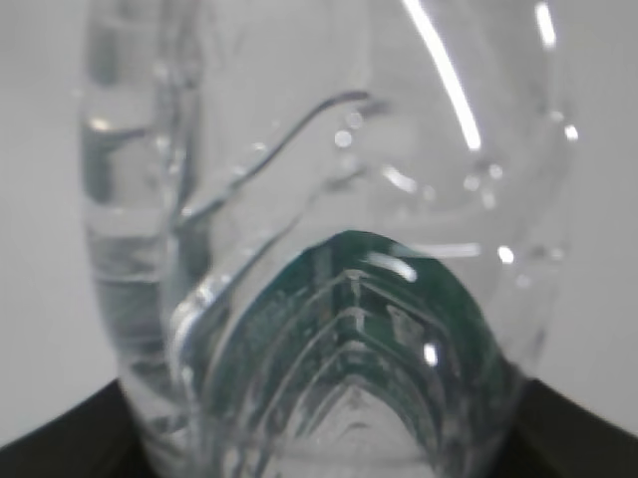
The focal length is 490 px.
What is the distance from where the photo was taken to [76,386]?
1.618 ft

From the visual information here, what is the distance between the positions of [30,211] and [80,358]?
16.8cm

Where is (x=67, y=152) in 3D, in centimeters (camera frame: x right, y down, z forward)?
(-22.4, -6.0, 43.5)

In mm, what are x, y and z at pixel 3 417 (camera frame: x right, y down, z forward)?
(-270, 168, 418)

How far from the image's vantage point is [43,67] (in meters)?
0.40

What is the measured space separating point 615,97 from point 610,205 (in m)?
0.07

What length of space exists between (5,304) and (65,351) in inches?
3.63

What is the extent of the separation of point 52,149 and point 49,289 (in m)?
0.12

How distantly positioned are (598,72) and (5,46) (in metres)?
0.42

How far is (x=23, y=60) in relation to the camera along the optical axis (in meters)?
0.38

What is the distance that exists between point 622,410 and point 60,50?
49.3cm

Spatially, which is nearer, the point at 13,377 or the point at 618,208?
the point at 618,208

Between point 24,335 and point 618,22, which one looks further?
point 24,335

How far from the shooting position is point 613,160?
32.5cm

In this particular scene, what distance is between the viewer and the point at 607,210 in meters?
0.33

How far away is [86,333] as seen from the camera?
1.620 ft

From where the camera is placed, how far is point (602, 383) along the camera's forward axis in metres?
0.32

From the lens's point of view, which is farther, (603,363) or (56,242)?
(56,242)

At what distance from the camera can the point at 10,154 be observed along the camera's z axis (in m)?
0.38

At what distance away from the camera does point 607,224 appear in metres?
0.32

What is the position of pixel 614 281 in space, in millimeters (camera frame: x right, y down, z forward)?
(189, 39, 317)
